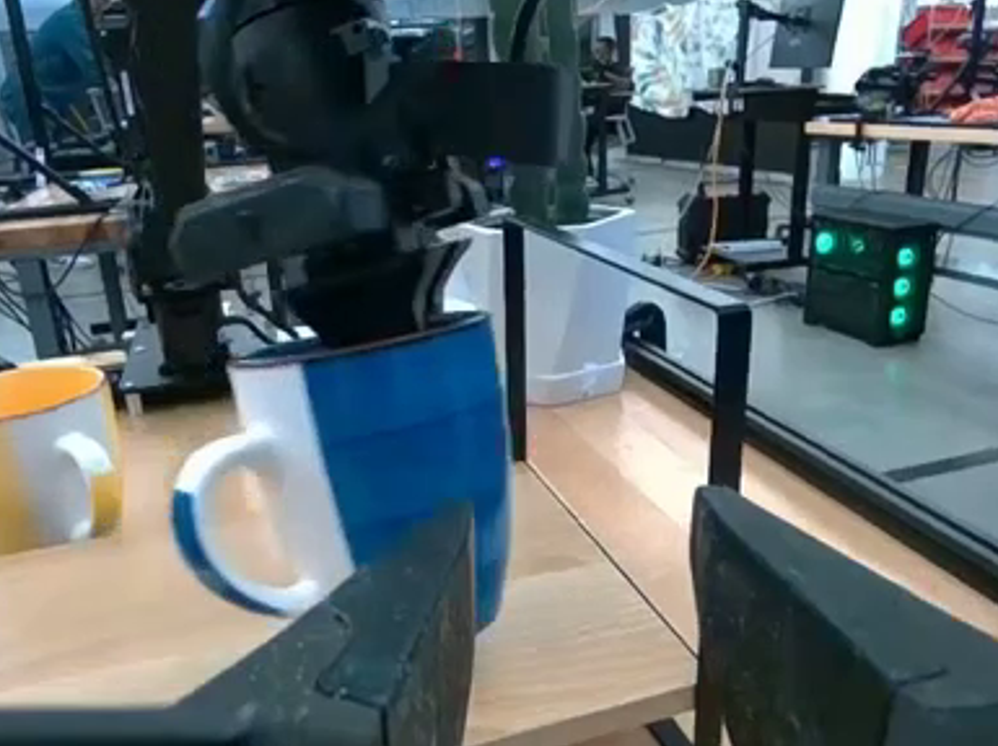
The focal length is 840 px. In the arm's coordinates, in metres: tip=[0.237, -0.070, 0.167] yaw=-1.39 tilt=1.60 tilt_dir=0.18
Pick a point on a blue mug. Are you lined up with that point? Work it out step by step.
Blue mug: at (392, 467)
Where the gripper would land if it went straight down: below the image
Gap right in the image ≈ -0.045 m
Gap up in the image ≈ 0.133 m
Image right, in the arm's axes = (cos(yaw), sin(yaw)) = (cos(-1.39), sin(-1.39)) = (0.180, -0.984)
Image up, in the arm's axes = (-sin(yaw), cos(yaw)) = (0.984, 0.180)
Move = gap right × image right + gap up × image up = -0.045 × (0.180, -0.984) + 0.133 × (0.984, 0.180) = (0.123, 0.068) m
Goal = tip + move = (0.237, -0.070) + (0.123, 0.068) = (0.360, -0.002) m
Distance to move = √(0.123² + 0.068²) = 0.141 m
Lined up (within 0.02 m)? 0.141 ≥ 0.02, so no
